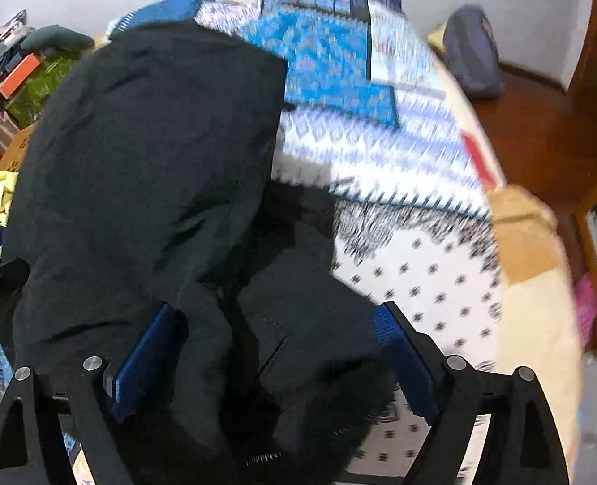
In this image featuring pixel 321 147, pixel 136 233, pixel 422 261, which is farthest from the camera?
pixel 321 147

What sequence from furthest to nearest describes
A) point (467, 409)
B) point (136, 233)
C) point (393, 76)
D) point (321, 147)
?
1. point (393, 76)
2. point (321, 147)
3. point (136, 233)
4. point (467, 409)

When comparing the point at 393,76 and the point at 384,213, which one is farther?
the point at 393,76

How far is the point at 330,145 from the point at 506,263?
195 mm

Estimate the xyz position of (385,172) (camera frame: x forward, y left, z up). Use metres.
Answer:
(0.234, -0.080, 0.062)

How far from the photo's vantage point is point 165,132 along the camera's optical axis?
0.436 ft

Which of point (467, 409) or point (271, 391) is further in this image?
point (271, 391)

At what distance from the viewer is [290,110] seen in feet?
0.900

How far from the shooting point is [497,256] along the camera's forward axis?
18.2cm

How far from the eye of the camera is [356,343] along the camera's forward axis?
145mm

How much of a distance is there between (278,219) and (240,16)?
506mm

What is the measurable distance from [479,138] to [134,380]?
1.485 feet

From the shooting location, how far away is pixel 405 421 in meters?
0.134

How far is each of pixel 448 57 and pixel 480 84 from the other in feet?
0.608

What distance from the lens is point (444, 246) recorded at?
19.3 centimetres

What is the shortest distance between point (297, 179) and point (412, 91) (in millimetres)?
234

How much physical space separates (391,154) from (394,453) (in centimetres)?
24.6

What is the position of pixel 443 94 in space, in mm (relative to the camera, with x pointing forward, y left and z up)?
(318, -216, 209)

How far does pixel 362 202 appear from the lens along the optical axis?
22.5 cm

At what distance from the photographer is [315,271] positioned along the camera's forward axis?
16.9 cm

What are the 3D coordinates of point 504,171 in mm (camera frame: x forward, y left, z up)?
(773, -758, 246)

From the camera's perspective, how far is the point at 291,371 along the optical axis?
13.3 centimetres

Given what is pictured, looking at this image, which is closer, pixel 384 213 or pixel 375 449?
pixel 375 449
